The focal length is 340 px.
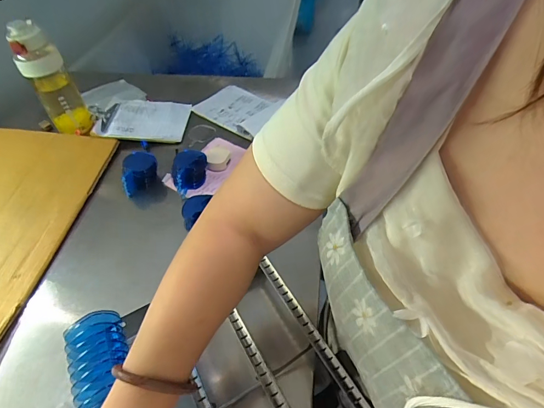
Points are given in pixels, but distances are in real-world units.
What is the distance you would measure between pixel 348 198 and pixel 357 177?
17 millimetres

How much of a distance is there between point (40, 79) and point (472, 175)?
0.883 m

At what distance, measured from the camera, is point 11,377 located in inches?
18.82

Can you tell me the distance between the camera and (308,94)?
10.97 inches

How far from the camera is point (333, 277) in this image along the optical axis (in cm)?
27.4

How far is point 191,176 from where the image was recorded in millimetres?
675

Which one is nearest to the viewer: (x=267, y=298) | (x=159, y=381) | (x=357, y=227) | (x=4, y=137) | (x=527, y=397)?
(x=527, y=397)

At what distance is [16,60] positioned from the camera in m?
0.698

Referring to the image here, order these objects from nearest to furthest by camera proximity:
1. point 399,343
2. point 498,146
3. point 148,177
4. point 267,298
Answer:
point 498,146
point 399,343
point 267,298
point 148,177

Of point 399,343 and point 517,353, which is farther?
point 399,343

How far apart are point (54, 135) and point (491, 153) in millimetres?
881

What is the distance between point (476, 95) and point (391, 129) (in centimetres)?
5.2

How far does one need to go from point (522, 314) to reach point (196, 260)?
0.246 meters

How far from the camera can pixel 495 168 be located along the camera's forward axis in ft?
0.685

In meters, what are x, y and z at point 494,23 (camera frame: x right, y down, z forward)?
(0.126, -0.103, 0.198)

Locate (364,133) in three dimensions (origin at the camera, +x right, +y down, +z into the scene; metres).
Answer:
(0.066, -0.051, 0.249)

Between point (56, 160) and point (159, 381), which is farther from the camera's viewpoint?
point (56, 160)

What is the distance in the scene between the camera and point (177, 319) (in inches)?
12.00

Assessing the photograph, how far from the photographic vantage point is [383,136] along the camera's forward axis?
0.809 ft

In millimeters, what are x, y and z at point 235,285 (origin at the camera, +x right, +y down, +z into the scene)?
(-35, 78, 329)

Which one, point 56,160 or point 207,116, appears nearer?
point 56,160

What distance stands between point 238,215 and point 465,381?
206mm

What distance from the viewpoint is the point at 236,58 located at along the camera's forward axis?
6.558 ft
